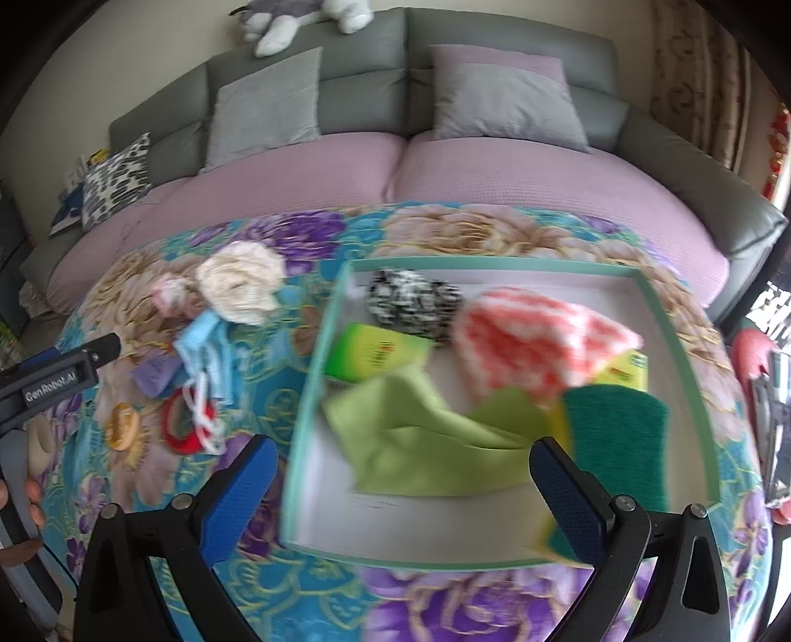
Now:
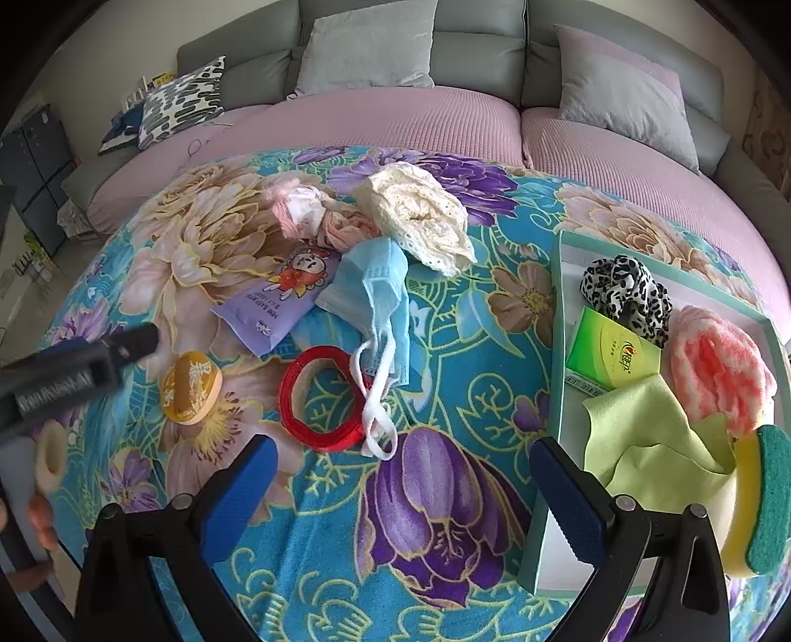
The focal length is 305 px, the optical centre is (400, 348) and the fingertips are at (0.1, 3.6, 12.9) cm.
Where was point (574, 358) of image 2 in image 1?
[329, 366]
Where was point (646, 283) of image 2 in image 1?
[402, 286]
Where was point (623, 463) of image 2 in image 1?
[386, 446]
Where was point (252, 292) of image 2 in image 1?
[151, 358]
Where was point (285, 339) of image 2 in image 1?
[169, 385]
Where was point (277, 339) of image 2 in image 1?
[162, 386]
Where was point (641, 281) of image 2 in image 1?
[395, 286]
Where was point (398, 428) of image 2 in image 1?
[226, 434]
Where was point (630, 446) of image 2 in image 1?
[384, 430]
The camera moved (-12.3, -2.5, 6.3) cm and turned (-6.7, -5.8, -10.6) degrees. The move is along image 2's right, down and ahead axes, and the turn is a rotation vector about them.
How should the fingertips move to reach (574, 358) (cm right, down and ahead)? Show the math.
In image 1: (329, 366)
Lens distortion: too large to triangulate
Estimated depth ≈ 14.8 cm
Right of the camera ≈ 9.5 cm
Down from the camera ≈ 0.5 cm
Offset = (right, down, depth) - fingertips = (9.5, 0.5, 14.8) - (0.1, 3.6, 12.9) = (9.4, -3.1, 1.9) cm
Between the fingers? no
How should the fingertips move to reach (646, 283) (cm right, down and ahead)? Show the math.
In image 1: (402, 286)
Lens distortion: too large to triangulate
Estimated depth ≈ 14.3 cm
Right of the camera ≈ 15.5 cm
Down from the camera ≈ -4.2 cm
Offset = (right, down, depth) - fingertips = (15.5, -4.2, 14.3) - (0.1, 3.6, 12.9) = (15.4, -7.8, 1.4) cm
Between the fingers? no
